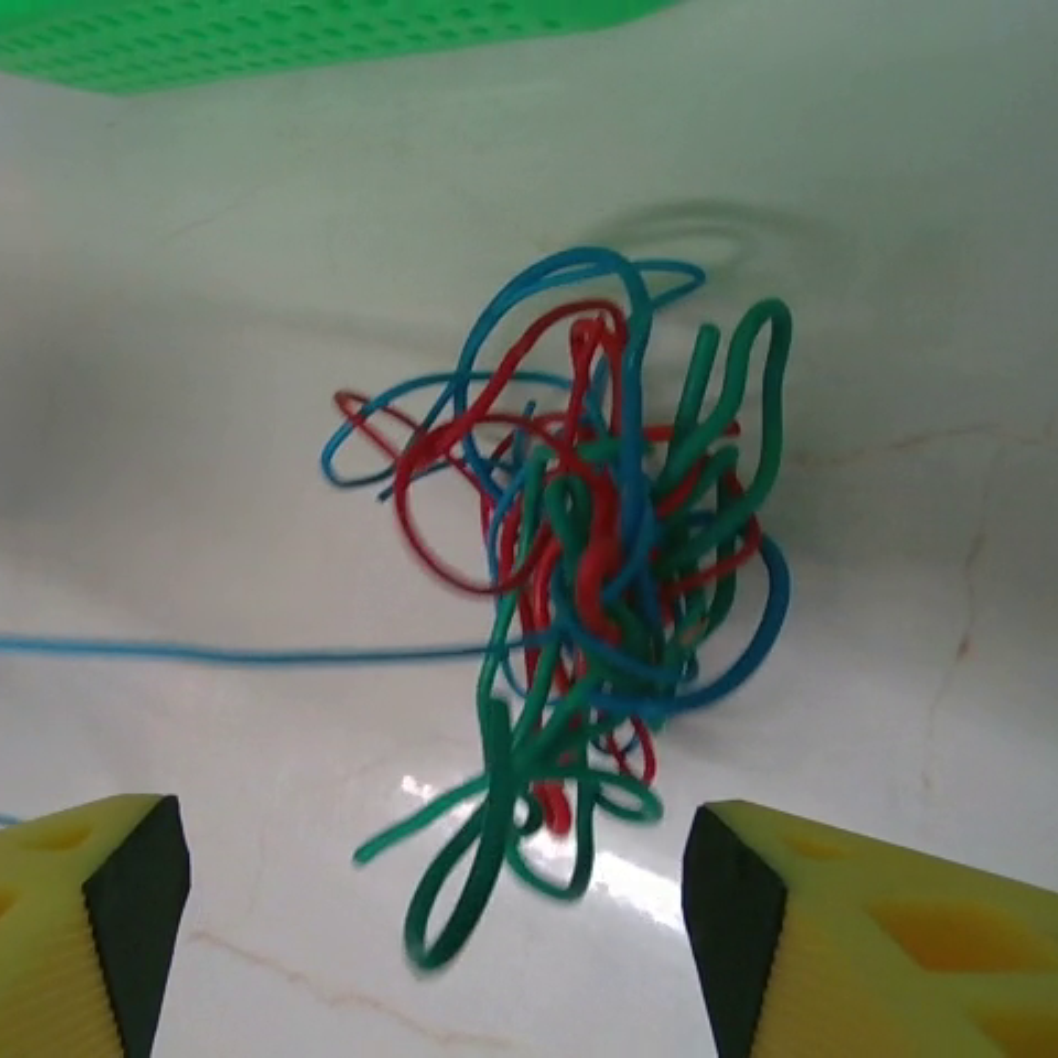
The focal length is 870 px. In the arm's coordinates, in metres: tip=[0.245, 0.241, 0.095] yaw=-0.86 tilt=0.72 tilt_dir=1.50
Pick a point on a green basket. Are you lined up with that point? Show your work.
Green basket: pixel (214, 42)
Spot straight below the gripper: (654, 718)
Error right in the image ~ -0.085 m
Error up in the image ~ 0.138 m
Image right, in the arm's axes = (cos(yaw), sin(yaw)) = (cos(-0.86), sin(-0.86)) = (0.652, -0.758)
Image up, in the arm's axes = (-sin(yaw), cos(yaw)) = (0.758, 0.652)
Move = error right * image right + error up * image up = -0.085 * (0.652, -0.758) + 0.138 * (0.758, 0.652) = (0.049, 0.154) m
Goal = tip + move = (0.245, 0.241) + (0.049, 0.154) = (0.294, 0.395) m
Length of the move = sqrt(0.049**2 + 0.154**2) = 0.162 m
Lined up (within 0.02 m)? 0.162 >= 0.02, so no
